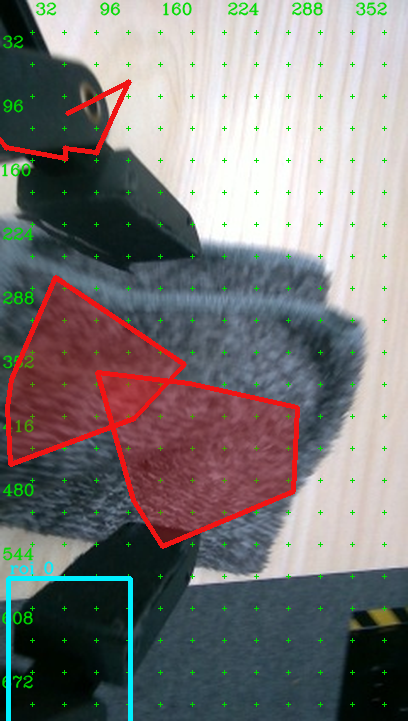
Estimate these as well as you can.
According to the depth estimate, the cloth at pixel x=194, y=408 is 12 centimeters from the camera.
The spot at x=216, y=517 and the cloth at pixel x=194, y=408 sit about 6 centimeters from each other.
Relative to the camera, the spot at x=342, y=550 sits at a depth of 20 centimeters.
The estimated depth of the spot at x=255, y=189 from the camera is 17 centimeters.
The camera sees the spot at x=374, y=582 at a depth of 107 centimeters.
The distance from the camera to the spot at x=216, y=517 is 15 centimeters.
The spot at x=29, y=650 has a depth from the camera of 7 centimeters.
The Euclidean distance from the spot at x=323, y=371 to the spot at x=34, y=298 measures 11 centimeters.
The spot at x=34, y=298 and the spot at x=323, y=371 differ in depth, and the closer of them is the spot at x=34, y=298.
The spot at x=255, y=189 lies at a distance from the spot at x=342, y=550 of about 19 centimeters.
